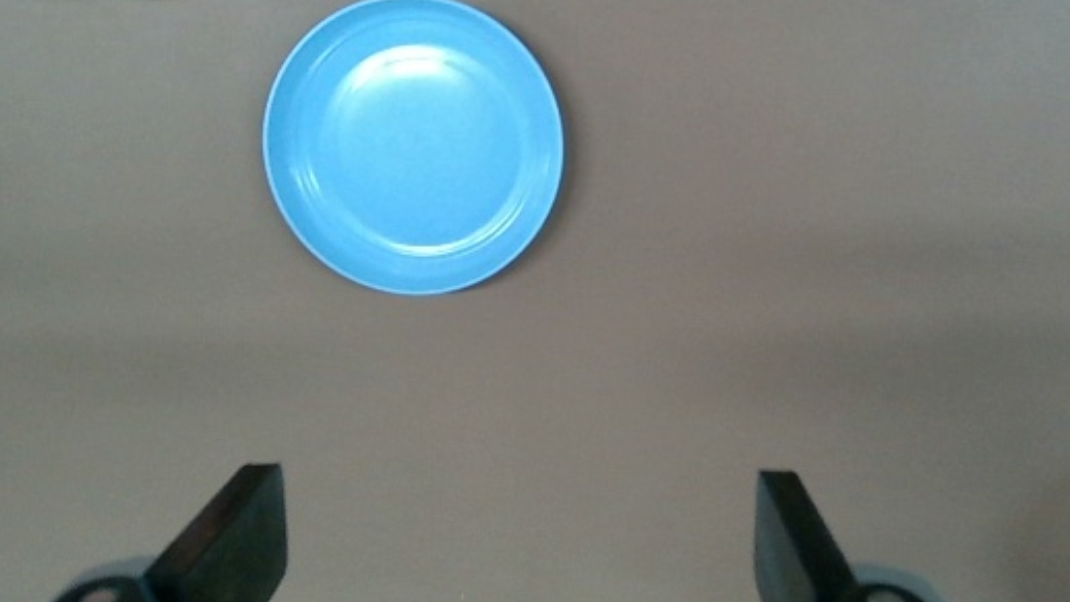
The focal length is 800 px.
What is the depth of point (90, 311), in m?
0.570
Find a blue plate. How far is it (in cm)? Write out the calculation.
Pixel: (414, 141)
Edge pixels: (263, 144), (566, 144)
Apparent size = 566 - 263 = 303 px
True size ~ 19.9 cm
Distance from the camera = focal length * true size / apparent size = 800 * 19.9 / 303 = 52.5 cm
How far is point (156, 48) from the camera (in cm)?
54.2
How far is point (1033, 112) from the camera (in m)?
0.526
